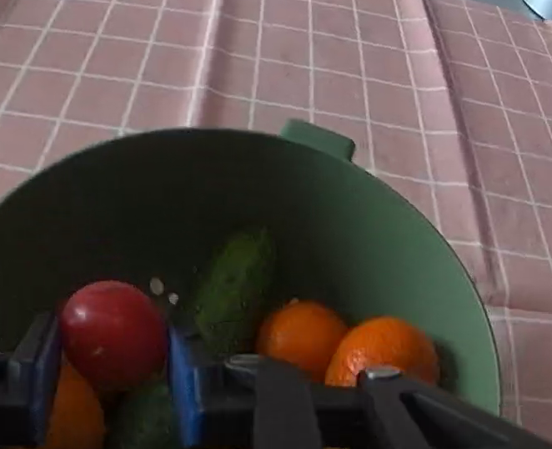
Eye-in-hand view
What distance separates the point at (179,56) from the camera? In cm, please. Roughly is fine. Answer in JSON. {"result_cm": 41}
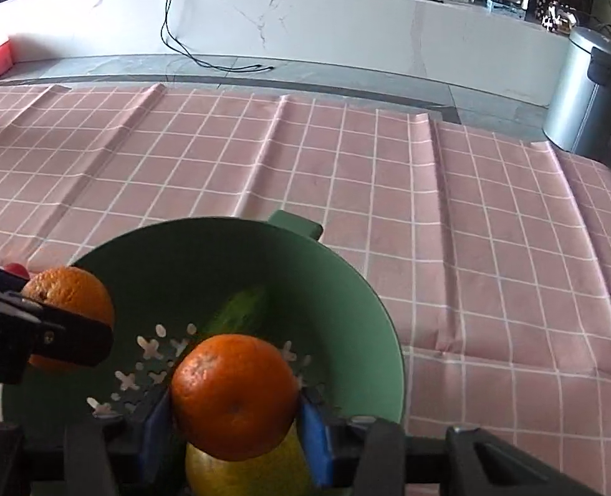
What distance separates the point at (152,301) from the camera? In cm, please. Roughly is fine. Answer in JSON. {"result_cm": 28}
